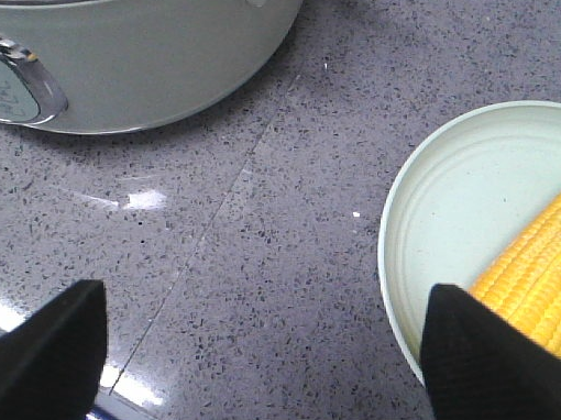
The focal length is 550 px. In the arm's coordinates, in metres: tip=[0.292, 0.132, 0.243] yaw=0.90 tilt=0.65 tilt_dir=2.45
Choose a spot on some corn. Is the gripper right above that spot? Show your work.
Corn: pixel (554, 274)
Where the gripper would land: (254, 337)
Gap right in the picture ~ 0.147 m
Gap up in the picture ~ 0.032 m
Picture right, in the arm's axes = (cos(yaw), sin(yaw)) = (cos(0.90), sin(0.90)) = (0.622, 0.783)
Picture up, in the arm's axes = (-sin(yaw), cos(yaw)) = (-0.783, 0.622)
Move = gap right * picture right + gap up * picture up = 0.147 * (0.622, 0.783) + 0.032 * (-0.783, 0.622) = (0.066, 0.135) m
Target = tip + move = (0.292, 0.132) + (0.066, 0.135) = (0.358, 0.267) m
Length of the move = sqrt(0.066**2 + 0.135**2) = 0.150 m
Lined up (within 0.02 m)? 0.150 >= 0.02, so no
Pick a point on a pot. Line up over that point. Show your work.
Pot: pixel (130, 50)
Where the gripper would land: (254, 337)
Gap right in the picture ~ -0.056 m
Gap up in the picture ~ 0.114 m
Picture right, in the arm's axes = (cos(yaw), sin(yaw)) = (cos(0.90), sin(0.90)) = (0.622, 0.783)
Picture up, in the arm's axes = (-sin(yaw), cos(yaw)) = (-0.783, 0.622)
Move = gap right * picture right + gap up * picture up = -0.056 * (0.622, 0.783) + 0.114 * (-0.783, 0.622) = (-0.124, 0.027) m
Target = tip + move = (0.292, 0.132) + (-0.124, 0.027) = (0.168, 0.159) m
Length of the move = sqrt((-0.124)**2 + 0.027**2) = 0.127 m
Lined up already (within 0.02 m)? 0.127 >= 0.02, so no
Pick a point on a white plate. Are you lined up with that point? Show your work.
White plate: pixel (480, 178)
Where the gripper would land: (254, 337)
Gap right in the picture ~ 0.131 m
Gap up in the picture ~ 0.092 m
Picture right, in the arm's axes = (cos(yaw), sin(yaw)) = (cos(0.90), sin(0.90)) = (0.622, 0.783)
Picture up, in the arm's axes = (-sin(yaw), cos(yaw)) = (-0.783, 0.622)
Move = gap right * picture right + gap up * picture up = 0.131 * (0.622, 0.783) + 0.092 * (-0.783, 0.622) = (0.009, 0.160) m
Target = tip + move = (0.292, 0.132) + (0.009, 0.160) = (0.301, 0.292) m
Length of the move = sqrt(0.009**2 + 0.160**2) = 0.160 m
Lined up (within 0.02 m)? 0.160 >= 0.02, so no
